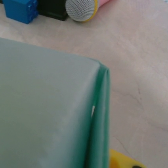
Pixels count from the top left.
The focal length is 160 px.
- how much further does the gripper need to advance to be level with the blue brick at (21, 8)
I need it in m. Number only.
= 0.191
- In the gripper frame, how far must I translate up or down so I'm aligned with the blue brick at (21, 8) (m)?
= 0.083 up
- am i left of the blue brick at (21, 8)
= no
